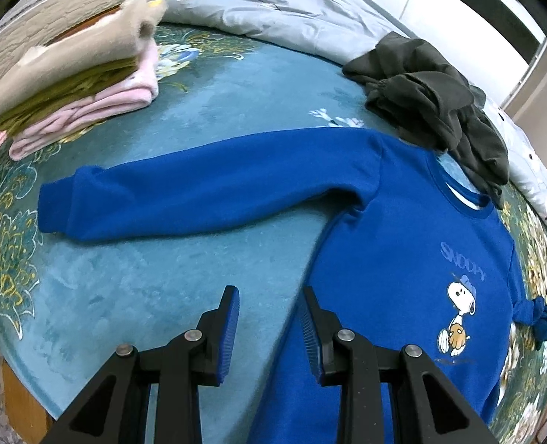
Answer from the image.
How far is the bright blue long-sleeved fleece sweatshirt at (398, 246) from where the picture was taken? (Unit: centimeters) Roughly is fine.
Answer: 22 centimeters.
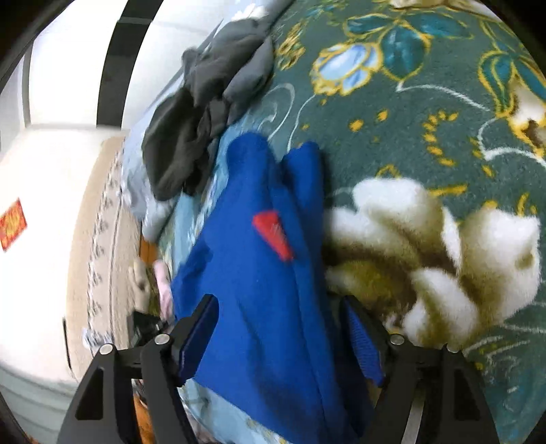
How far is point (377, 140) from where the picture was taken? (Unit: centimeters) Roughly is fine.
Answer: 10 centimeters.
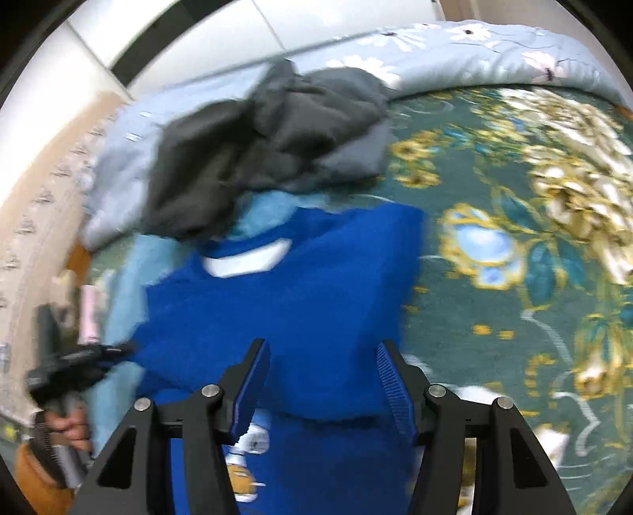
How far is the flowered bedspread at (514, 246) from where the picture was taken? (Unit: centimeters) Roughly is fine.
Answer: 15 centimeters.
